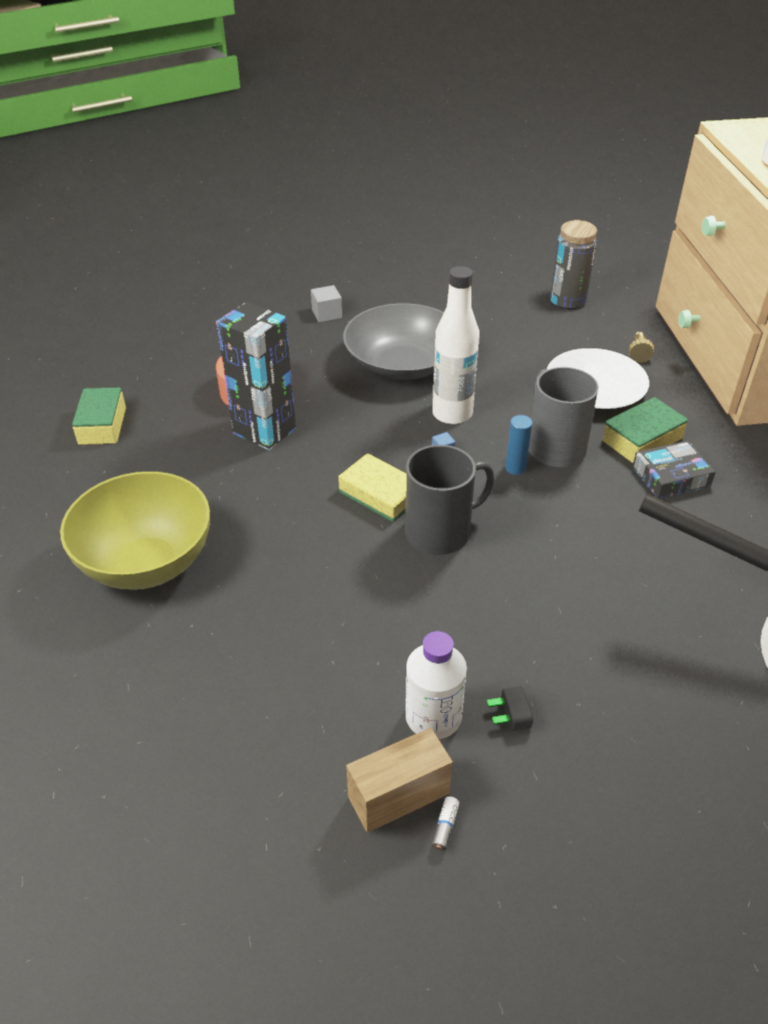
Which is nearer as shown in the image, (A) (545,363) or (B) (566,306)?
(A) (545,363)

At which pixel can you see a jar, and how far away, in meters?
(573, 264), 1.512 meters

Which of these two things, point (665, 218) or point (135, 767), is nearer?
point (135, 767)

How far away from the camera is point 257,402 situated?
125.6cm

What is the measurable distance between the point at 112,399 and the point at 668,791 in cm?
91.3

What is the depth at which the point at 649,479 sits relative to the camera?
1.241 meters

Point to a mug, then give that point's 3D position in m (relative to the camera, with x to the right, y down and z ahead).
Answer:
(562, 419), at (0.238, -0.124, 1.222)

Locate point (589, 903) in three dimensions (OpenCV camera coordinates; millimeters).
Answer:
(189, 360, 841)

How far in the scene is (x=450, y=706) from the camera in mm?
930

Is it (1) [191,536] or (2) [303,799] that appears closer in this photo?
(2) [303,799]

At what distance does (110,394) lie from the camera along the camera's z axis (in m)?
1.342

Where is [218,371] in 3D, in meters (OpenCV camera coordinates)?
(-0.247, -0.210, 1.365)

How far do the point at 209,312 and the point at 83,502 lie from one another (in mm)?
551

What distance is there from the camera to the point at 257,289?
64.10 inches

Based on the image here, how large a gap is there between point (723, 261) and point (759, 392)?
0.640 ft

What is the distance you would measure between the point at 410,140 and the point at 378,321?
0.819 m

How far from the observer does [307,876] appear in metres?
0.860

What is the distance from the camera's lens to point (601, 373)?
1.434 metres

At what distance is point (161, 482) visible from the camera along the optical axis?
1174mm
